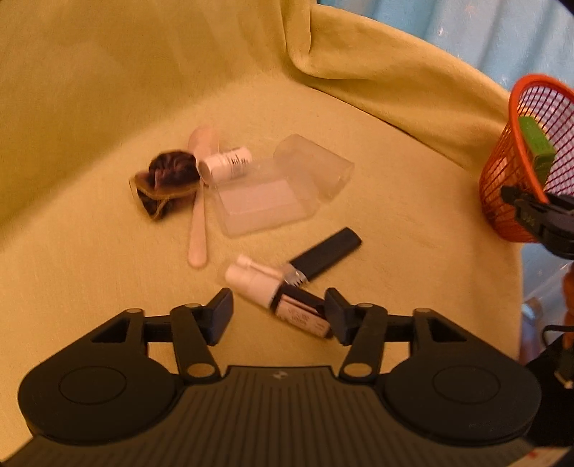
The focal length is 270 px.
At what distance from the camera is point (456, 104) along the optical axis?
1.129 feet

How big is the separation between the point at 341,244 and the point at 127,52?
289 millimetres

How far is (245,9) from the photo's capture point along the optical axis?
11.89 inches

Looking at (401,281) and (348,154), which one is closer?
(401,281)

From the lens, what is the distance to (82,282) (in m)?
0.17

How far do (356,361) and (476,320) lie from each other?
224 mm

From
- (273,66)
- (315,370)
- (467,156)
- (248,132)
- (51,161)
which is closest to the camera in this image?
(315,370)

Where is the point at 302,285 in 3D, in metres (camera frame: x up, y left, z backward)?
(-0.044, -0.018, -0.199)

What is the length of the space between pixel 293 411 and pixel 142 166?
0.893 feet

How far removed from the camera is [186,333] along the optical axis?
0.08 metres

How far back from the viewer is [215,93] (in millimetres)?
365

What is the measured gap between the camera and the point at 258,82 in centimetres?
42.0

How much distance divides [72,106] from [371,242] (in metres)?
0.32

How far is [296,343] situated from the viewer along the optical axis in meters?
0.17

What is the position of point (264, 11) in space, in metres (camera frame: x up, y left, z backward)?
(0.347, 0.022, -0.331)

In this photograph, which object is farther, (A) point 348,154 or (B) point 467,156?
(B) point 467,156

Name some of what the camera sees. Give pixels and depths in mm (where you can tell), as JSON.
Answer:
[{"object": "brown scrunchie", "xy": [166, 180], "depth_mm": 197}, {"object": "small white bottle", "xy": [226, 165], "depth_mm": 236}, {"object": "black lighter", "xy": [326, 255], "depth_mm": 213}, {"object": "clear cup", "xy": [316, 169]}, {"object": "flat clear box", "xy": [265, 201]}, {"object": "brown spray bottle", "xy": [287, 301], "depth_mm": 169}]

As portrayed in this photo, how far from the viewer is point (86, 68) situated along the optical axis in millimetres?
173
